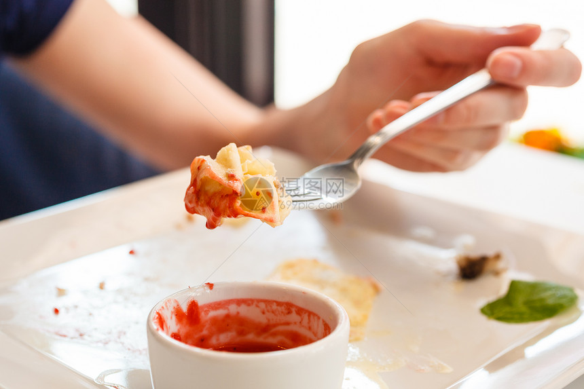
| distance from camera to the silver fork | 398 millimetres |
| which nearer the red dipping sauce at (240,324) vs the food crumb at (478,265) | the red dipping sauce |
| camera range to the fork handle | 408 millimetres |
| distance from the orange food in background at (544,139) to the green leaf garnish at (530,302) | 375 millimetres |
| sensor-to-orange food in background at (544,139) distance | 732 millimetres |
